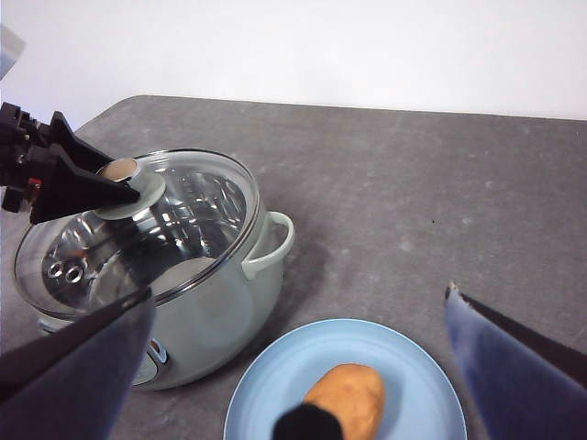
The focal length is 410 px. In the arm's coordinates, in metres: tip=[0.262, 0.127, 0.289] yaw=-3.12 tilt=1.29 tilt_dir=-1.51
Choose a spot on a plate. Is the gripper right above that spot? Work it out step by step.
Plate: pixel (423, 407)
Going straight down, the gripper lands: below the image
Error right in the image ≈ 0.080 m
Error up in the image ≈ 0.097 m
Image right, in the arm's axes = (cos(yaw), sin(yaw)) = (cos(-3.12), sin(-3.12)) = (-1.000, -0.022)
Image up, in the arm's axes = (-sin(yaw), cos(yaw)) = (0.022, -1.000)
Move = error right × image right + error up × image up = 0.080 × (-1.000, -0.022) + 0.097 × (0.022, -1.000) = (-0.078, -0.099) m
Target = tip + move = (0.262, 0.127) + (-0.078, -0.099) = (0.184, 0.028) m
Length of the move = √((-0.078)² + (-0.099)²) = 0.126 m
Lined up (within 0.02 m)? 0.126 ≥ 0.02, so no
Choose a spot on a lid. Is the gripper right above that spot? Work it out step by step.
Lid: pixel (80, 261)
Going straight down, the gripper lands: below the image
Error right in the image ≈ -0.259 m
Error up in the image ≈ 0.235 m
Image right, in the arm's axes = (cos(yaw), sin(yaw)) = (cos(-3.12), sin(-3.12)) = (-1.000, -0.022)
Image up, in the arm's axes = (-sin(yaw), cos(yaw)) = (0.022, -1.000)
Move = error right × image right + error up × image up = -0.259 × (-1.000, -0.022) + 0.235 × (0.022, -1.000) = (0.264, -0.229) m
Target = tip + move = (0.262, 0.127) + (0.264, -0.229) = (0.526, -0.102) m
Length of the move = √(0.264² + (-0.229)²) = 0.349 m
Lined up (within 0.02 m)? 0.349 ≥ 0.02, so no
